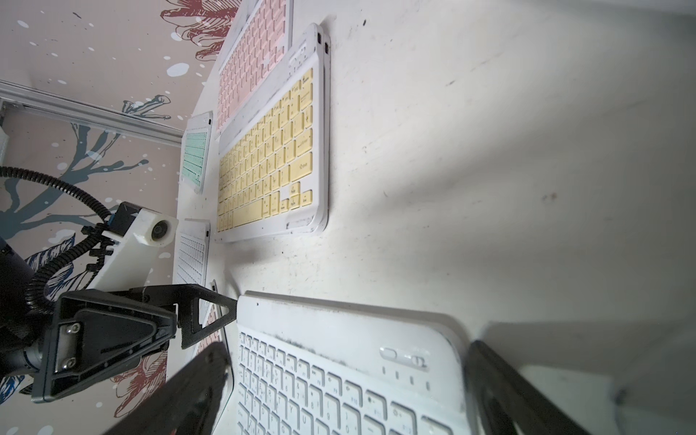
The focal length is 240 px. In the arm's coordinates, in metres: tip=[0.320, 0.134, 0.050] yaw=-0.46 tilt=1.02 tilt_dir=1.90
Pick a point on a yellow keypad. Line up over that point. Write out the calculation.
Yellow keypad: pixel (266, 162)
Spot straight below the gripper: (405, 336)
Gap right in the picture ~ -0.144 m
Gap up in the picture ~ 0.122 m
Picture right, in the arm's axes = (cos(yaw), sin(yaw)) = (cos(-0.46), sin(-0.46)) = (0.896, -0.444)
Picture up, in the arm's axes = (-sin(yaw), cos(yaw)) = (0.444, 0.896)
Move = gap right * picture right + gap up * picture up = -0.144 * (0.896, -0.444) + 0.122 * (0.444, 0.896) = (-0.075, 0.173) m
Target = tip + move = (0.320, 0.134) + (-0.075, 0.173) = (0.245, 0.307) m
Length of the move = sqrt((-0.075)**2 + 0.173**2) = 0.189 m
Lined up already (within 0.02 m)? 0.189 >= 0.02, so no
